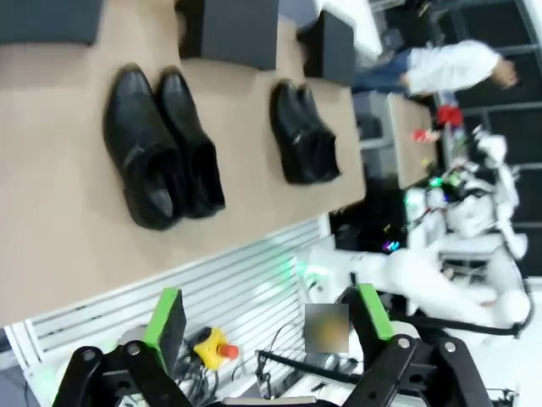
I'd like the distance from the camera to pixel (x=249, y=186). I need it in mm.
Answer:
652 millimetres
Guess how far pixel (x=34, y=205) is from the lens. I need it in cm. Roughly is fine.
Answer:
34 centimetres
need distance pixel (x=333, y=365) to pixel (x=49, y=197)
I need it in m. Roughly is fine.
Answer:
1.07 metres
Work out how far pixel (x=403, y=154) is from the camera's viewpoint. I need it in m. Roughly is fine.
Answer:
1.82 metres
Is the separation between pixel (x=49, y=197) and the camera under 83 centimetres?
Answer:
yes
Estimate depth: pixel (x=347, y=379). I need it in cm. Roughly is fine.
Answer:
59 centimetres
